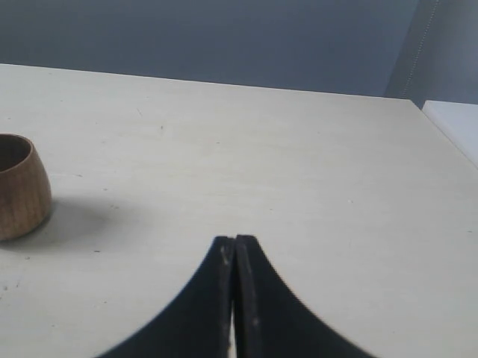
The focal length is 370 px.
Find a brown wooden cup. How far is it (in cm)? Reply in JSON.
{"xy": [19, 186], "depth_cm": 29.8}
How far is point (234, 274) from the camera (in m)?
0.093
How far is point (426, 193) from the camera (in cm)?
45.5
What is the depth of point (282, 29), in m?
0.865
